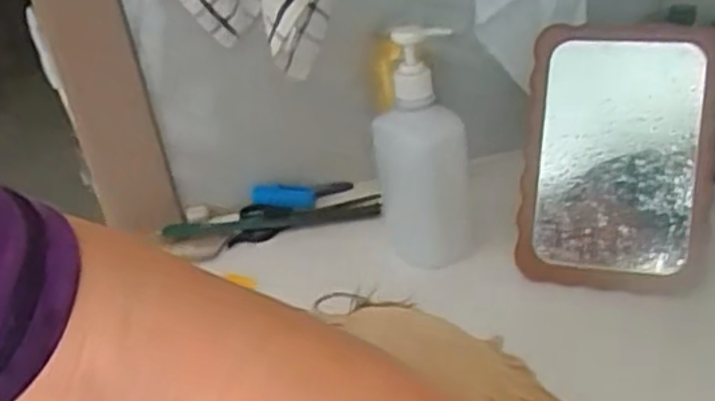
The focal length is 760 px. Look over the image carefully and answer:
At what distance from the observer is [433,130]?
62.9 cm

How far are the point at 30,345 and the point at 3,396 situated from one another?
1.6 cm

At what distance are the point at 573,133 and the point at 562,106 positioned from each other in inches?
0.99

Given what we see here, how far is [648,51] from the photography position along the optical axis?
1.933ft

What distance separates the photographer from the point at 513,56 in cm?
81.3

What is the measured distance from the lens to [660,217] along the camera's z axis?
0.580 m

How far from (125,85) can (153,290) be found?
1.894ft

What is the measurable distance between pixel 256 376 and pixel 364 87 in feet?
1.803

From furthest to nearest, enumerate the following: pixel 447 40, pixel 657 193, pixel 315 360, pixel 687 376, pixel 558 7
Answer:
pixel 558 7, pixel 447 40, pixel 657 193, pixel 687 376, pixel 315 360

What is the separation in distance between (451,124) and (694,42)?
0.663ft

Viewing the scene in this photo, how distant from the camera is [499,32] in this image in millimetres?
789

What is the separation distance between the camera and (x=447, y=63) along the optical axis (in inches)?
27.17

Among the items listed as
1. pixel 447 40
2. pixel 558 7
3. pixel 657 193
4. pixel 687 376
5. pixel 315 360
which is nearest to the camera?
pixel 315 360

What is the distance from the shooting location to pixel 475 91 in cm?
73.2

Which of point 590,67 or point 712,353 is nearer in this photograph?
point 712,353

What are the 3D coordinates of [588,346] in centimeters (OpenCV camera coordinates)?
(17.4, 11.0, 54.8)

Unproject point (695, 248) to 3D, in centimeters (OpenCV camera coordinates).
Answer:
(27.2, 3.8, 57.9)

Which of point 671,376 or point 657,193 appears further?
point 657,193

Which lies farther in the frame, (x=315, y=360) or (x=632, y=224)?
(x=632, y=224)

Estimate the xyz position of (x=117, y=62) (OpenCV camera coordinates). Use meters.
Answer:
(-0.217, -0.126, 0.746)

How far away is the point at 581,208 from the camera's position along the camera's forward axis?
23.82 inches

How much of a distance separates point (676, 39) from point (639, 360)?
25.1 centimetres

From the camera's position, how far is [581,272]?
1.967 ft
